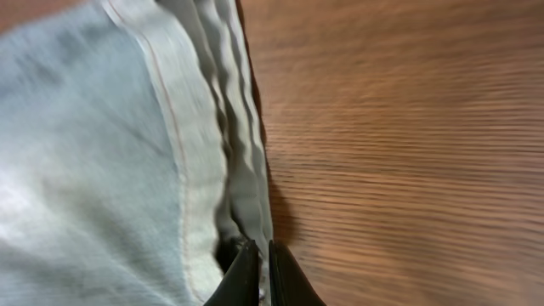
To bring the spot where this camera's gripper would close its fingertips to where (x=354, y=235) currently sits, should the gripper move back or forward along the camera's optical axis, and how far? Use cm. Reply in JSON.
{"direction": "forward", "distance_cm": 4.0}

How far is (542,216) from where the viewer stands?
0.105 m

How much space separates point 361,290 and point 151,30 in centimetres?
18.3

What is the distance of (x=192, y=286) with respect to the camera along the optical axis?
0.165 metres

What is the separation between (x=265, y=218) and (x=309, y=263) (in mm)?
33

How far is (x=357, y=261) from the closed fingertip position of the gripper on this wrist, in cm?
6.2

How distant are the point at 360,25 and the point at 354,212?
0.086 metres

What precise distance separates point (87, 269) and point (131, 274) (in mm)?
48

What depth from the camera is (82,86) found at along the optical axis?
190 mm

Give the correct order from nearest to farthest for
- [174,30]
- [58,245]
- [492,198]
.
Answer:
[492,198] → [174,30] → [58,245]

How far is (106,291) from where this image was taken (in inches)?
7.95

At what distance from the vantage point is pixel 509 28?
10.2 cm

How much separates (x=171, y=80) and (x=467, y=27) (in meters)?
0.145

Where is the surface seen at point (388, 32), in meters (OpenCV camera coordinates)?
(0.051, -0.052, 0.119)

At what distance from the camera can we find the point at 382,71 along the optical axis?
4.78 inches

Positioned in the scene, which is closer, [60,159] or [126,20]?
[126,20]

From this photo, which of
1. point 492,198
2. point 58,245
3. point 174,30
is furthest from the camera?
point 58,245

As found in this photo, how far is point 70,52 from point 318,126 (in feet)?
0.592

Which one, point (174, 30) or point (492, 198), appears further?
point (174, 30)

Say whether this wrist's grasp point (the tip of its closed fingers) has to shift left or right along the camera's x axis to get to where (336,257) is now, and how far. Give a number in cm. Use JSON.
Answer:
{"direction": "right", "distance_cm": 3.4}

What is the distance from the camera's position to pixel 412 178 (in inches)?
4.77

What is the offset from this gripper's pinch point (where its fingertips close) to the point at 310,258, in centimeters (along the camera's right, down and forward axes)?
(2.2, 2.1, 5.0)

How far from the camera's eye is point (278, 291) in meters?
0.061

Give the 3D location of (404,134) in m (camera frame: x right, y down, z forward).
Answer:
(0.059, -0.008, 0.121)

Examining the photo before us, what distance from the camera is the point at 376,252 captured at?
131 millimetres

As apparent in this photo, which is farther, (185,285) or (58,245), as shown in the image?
(58,245)

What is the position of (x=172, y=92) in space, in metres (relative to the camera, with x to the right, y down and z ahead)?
(-0.056, -0.035, 0.160)
